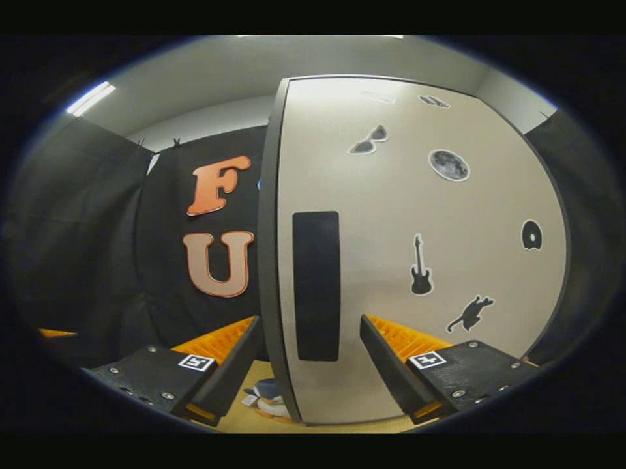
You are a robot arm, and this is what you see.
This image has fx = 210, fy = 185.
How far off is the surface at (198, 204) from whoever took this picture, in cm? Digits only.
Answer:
70.5
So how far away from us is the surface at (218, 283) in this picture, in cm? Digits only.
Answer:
69.4
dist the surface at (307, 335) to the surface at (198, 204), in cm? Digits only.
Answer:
73.1
